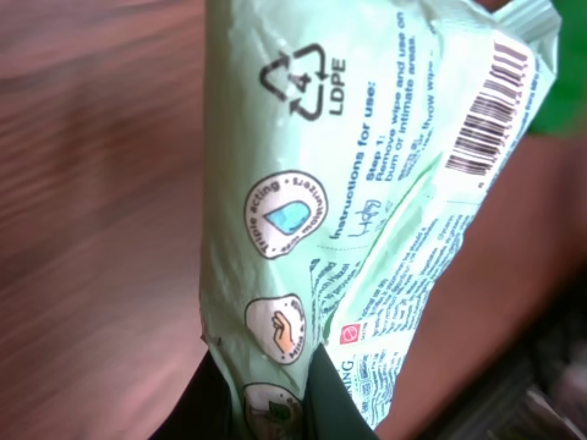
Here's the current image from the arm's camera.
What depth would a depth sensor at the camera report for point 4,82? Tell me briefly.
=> From the lens, point 4,82 is about 14.5 centimetres away.
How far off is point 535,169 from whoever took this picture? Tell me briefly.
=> In this image, the depth of point 535,169 is roughly 34.5 centimetres.
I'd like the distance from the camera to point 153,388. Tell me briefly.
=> The distance between the lens and point 153,388 is 20.7 centimetres.
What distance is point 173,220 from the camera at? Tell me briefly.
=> The estimated depth of point 173,220 from the camera is 19.2 centimetres.
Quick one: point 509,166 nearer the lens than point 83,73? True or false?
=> False.
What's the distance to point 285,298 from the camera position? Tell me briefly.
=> From the lens, point 285,298 is about 6.8 centimetres away.
